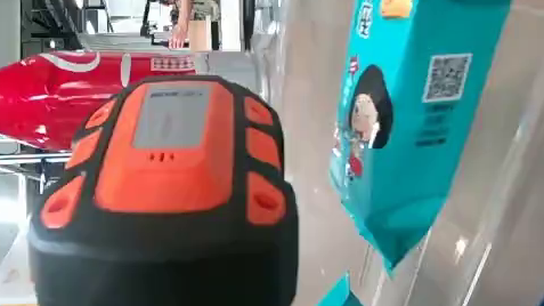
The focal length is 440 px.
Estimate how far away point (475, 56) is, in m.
0.14
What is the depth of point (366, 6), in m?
0.16
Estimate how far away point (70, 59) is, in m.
0.22
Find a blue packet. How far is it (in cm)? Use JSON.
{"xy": [432, 5], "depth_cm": 12.8}
